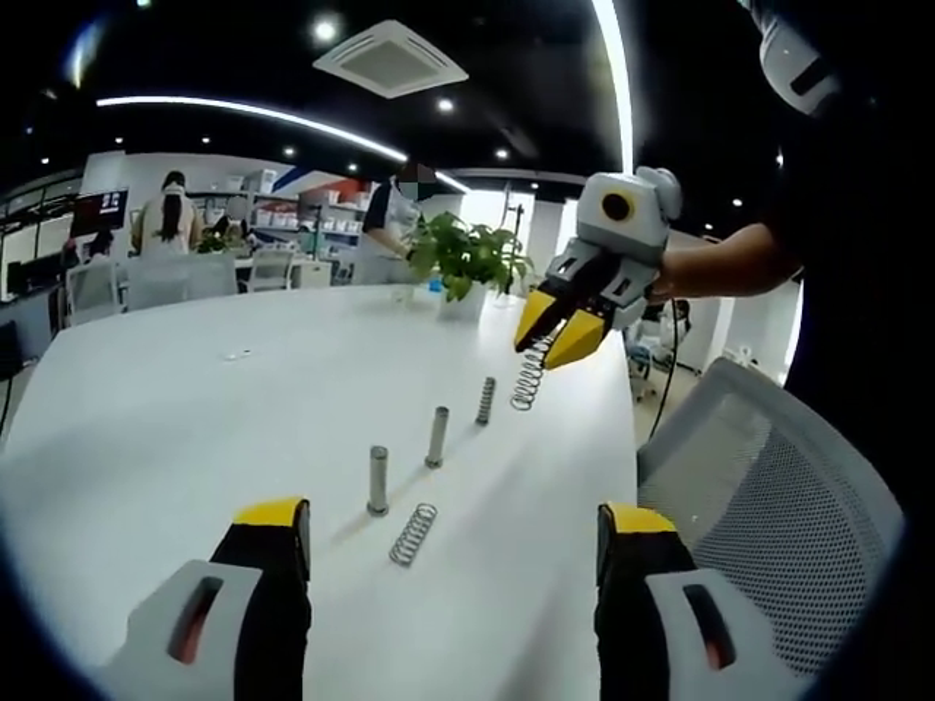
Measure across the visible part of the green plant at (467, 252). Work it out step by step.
Actual span ≈ 34.9 cm
Opposite edges: (411, 262), (521, 244)
Span in pixels = √((521 − 411)² + (262 − 244)²) = 111 px
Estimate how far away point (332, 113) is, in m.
3.053
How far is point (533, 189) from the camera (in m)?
4.811
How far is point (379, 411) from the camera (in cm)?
35.0
